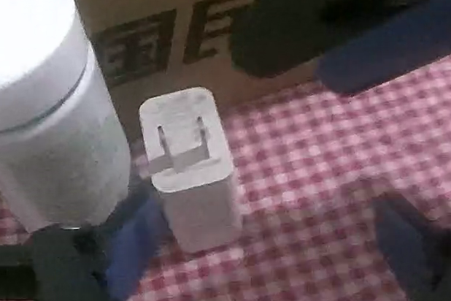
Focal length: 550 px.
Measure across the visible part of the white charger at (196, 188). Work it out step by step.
Actual size ≈ 6.2 cm
Opposite edges: (173, 93), (211, 248)
Apparent size = √((211 − 173)² + (248 − 93)²) = 160 px
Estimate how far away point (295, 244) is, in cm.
21.1
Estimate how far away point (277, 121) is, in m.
0.254
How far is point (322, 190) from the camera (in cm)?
22.9
